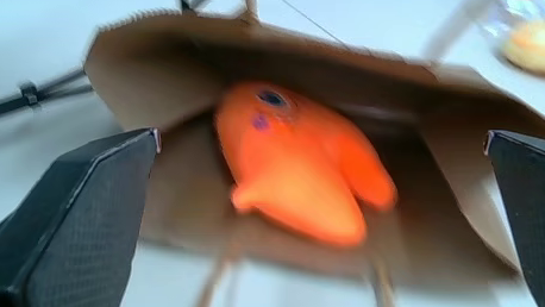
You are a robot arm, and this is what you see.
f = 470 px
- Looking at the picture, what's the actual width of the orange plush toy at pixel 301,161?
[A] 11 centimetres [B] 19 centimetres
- A
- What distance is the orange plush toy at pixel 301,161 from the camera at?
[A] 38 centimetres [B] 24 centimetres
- B
